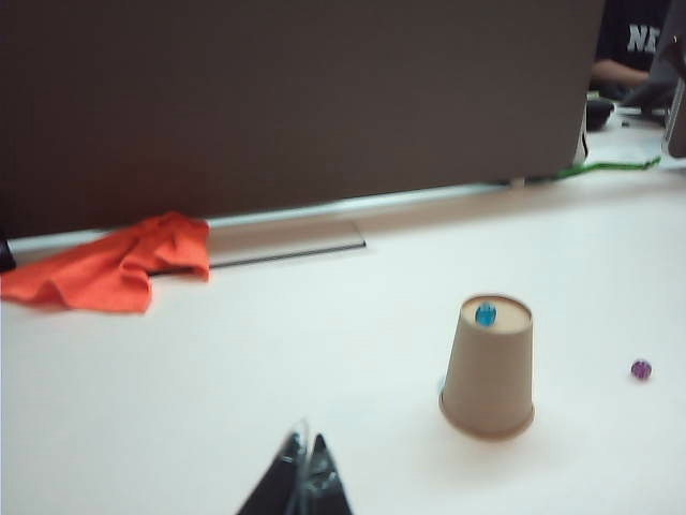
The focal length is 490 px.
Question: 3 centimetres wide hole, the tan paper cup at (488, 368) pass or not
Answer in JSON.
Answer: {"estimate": false}

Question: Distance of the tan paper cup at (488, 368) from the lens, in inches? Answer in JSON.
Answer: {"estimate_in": 14.0}

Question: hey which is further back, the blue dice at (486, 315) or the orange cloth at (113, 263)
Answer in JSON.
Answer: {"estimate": "orange cloth"}

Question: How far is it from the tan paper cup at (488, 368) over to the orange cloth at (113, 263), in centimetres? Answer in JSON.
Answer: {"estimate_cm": 48.9}

